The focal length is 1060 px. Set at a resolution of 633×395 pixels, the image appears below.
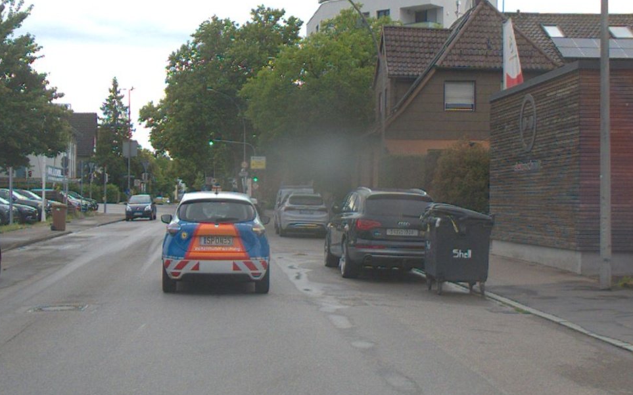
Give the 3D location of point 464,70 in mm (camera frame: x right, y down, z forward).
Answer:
(5867, -4825, 42705)

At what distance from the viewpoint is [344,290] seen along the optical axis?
18187 mm

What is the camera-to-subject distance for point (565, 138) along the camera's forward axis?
21.6 metres

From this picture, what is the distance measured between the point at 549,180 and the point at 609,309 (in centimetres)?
743

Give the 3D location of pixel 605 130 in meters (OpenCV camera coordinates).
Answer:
(4.83, -1.06, 18.13)

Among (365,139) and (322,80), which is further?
(322,80)

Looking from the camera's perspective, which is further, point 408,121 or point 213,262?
point 408,121

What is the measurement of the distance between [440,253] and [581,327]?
14.9ft

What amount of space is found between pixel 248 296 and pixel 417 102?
27.6m

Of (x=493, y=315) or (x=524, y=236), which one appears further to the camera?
(x=524, y=236)

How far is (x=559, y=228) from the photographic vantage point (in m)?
22.0

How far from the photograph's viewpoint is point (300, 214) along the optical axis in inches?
1603

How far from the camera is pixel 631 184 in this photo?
20141 millimetres

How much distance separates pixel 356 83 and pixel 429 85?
10.6m

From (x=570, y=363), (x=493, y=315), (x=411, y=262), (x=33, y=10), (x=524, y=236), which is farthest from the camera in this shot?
(x=33, y=10)

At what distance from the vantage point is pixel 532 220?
23.9m

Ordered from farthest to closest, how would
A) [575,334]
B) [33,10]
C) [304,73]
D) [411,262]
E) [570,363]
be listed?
[304,73] > [33,10] > [411,262] > [575,334] > [570,363]

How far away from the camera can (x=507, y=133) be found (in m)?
25.9

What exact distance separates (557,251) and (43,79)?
16.9m

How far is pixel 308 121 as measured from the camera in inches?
2096

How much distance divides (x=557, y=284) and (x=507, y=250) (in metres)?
6.69

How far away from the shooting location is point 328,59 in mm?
53540

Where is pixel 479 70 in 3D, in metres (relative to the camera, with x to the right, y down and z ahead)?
(6.50, -4.84, 42.92)
